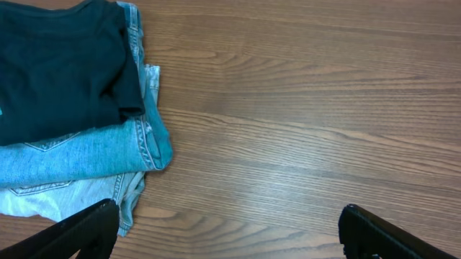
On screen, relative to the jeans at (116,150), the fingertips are lower.
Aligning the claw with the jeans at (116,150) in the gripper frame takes 14.8 cm to the left and 8.3 cm down.
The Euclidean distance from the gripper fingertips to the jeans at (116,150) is 25.3 cm.
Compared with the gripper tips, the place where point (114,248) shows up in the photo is lower.
